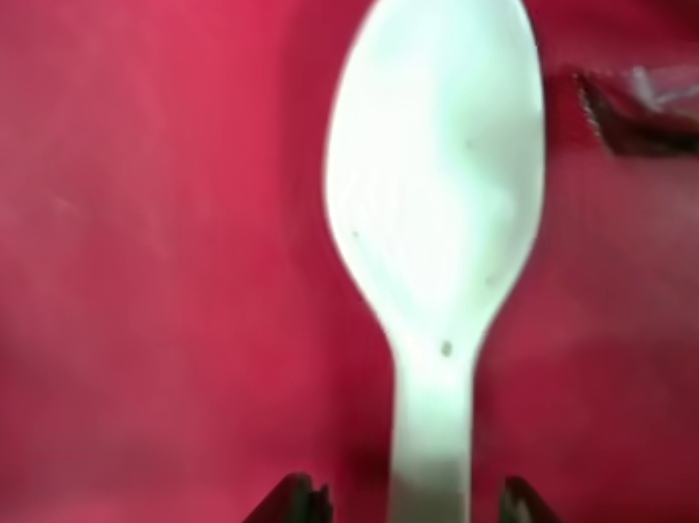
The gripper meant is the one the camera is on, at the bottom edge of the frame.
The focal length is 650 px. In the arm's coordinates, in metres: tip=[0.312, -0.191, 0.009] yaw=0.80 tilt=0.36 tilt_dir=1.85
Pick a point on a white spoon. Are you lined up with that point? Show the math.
White spoon: pixel (434, 158)
Spot straight below the gripper: (398, 492)
Gap right in the picture: about 0.005 m
Gap up in the picture: about 0.051 m
Picture right, in the arm's axes = (cos(yaw), sin(yaw)) = (cos(0.80), sin(0.80)) = (0.697, 0.717)
Picture up, in the arm's axes = (-sin(yaw), cos(yaw)) = (-0.717, 0.697)
Move = gap right * picture right + gap up * picture up = 0.005 * (0.697, 0.717) + 0.051 * (-0.717, 0.697) = (-0.033, 0.039) m
Goal = tip + move = (0.312, -0.191) + (-0.033, 0.039) = (0.279, -0.152) m
Distance to move = sqrt((-0.033)^2 + 0.039^2) = 0.051 m
Lined up (within 0.02 m)? 0.051 >= 0.02, so no
